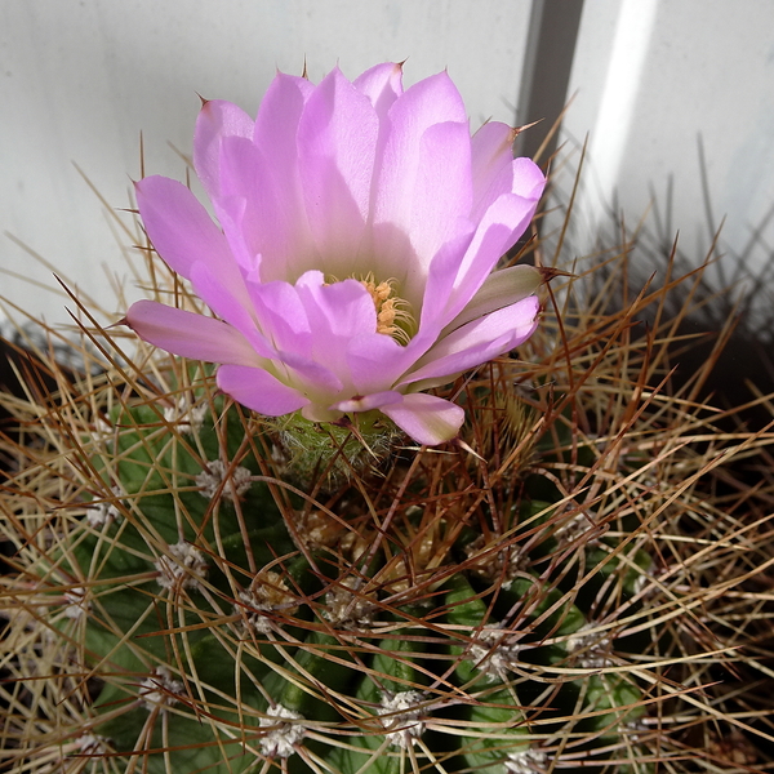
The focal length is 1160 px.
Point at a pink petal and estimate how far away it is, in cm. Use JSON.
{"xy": [280, 185], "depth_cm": 15.5}
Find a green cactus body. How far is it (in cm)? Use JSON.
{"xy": [315, 626], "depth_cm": 16.4}
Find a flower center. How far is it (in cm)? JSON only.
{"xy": [387, 307], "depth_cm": 16.2}
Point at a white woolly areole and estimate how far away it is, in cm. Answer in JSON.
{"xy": [266, 600], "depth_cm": 17.2}
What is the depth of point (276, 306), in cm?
13.9
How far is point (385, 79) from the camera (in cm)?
15.9
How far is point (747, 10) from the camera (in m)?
0.214
